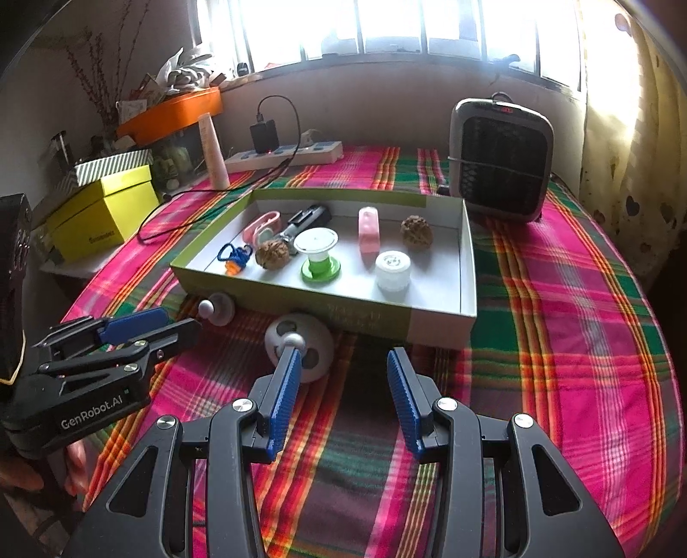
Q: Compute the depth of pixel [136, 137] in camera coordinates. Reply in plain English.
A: It's about 407 millimetres away.
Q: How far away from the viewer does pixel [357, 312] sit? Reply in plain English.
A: Approximately 157 millimetres.
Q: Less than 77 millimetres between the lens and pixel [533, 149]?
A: No.
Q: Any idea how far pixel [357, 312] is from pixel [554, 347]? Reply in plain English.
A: My estimate is 148 millimetres.
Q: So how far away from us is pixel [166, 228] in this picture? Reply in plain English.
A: Approximately 340 millimetres.
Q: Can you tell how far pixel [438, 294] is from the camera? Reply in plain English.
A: Maybe 190 millimetres.
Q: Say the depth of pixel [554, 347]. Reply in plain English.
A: It's about 141 millimetres away.
